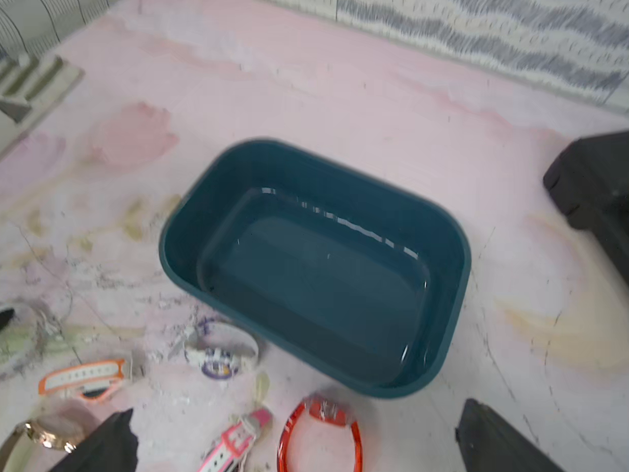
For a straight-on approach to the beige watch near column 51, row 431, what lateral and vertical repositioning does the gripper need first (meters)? Jog 0.202 m to the left and 0.173 m down.
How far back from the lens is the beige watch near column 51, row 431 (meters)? Approximately 0.281 m.
